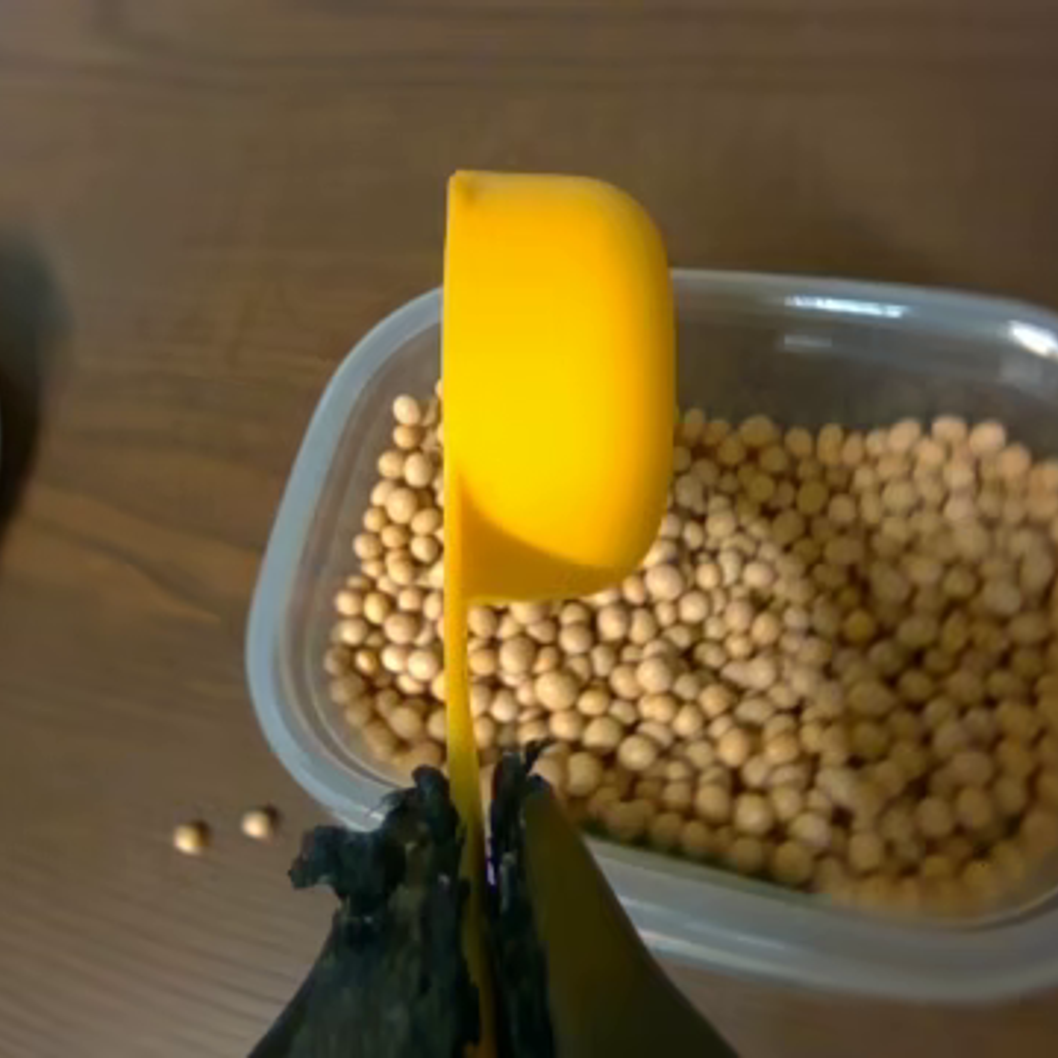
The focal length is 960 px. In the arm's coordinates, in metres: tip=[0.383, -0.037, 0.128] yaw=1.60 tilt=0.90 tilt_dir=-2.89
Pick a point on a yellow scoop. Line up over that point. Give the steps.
Yellow scoop: at (556, 277)
Going straight down, the gripper lands at: (611, 929)
Offset right in the image ≈ 0.015 m, ignoring height (the point only appears left of the landing spot because of the viewpoint)
Offset up in the image ≈ 0.066 m
Image right, in the arm's axes = (cos(yaw), sin(yaw)) = (cos(1.60), sin(1.60)) = (-0.029, 1.000)
Image up, in the arm's axes = (-sin(yaw), cos(yaw)) = (-1.000, -0.029)
Move = offset right · image right + offset up · image up = 0.015 · (-0.029, 1.000) + 0.066 · (-1.000, -0.029) = (-0.066, 0.013) m
Target = tip + move = (0.383, -0.037) + (-0.066, 0.013) = (0.317, -0.024) m
Length of the move = √((-0.066)² + 0.013²) = 0.067 m
Lined up already (within 0.02 m)? 0.067 ≥ 0.02, so no
